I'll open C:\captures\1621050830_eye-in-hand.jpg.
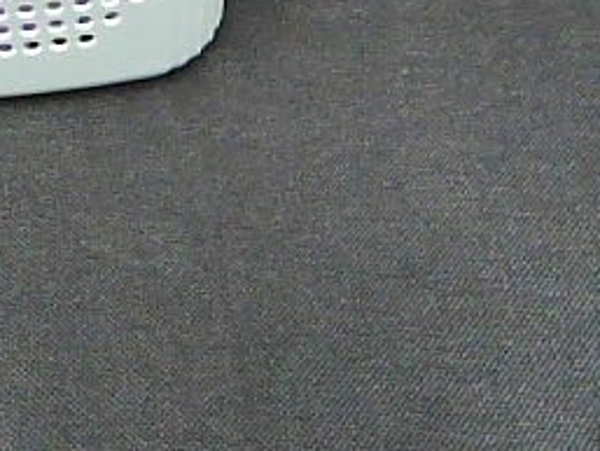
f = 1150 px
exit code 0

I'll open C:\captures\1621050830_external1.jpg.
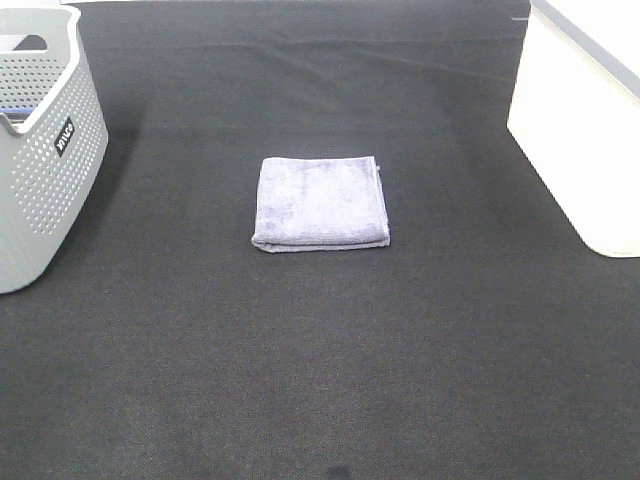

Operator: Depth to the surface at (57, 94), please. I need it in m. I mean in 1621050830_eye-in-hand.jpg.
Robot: 0.436m
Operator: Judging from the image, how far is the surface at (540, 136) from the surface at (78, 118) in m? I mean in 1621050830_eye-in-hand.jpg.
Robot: 0.173m
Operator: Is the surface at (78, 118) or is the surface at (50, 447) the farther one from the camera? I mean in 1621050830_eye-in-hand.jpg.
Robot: the surface at (78, 118)
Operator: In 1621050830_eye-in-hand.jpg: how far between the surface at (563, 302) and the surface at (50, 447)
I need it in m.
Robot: 0.175m
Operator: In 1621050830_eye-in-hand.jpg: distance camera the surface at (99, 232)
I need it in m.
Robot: 0.406m
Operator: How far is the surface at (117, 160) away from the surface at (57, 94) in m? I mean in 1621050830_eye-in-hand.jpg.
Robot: 0.040m
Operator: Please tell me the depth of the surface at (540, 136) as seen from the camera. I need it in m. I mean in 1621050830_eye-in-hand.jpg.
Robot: 0.441m
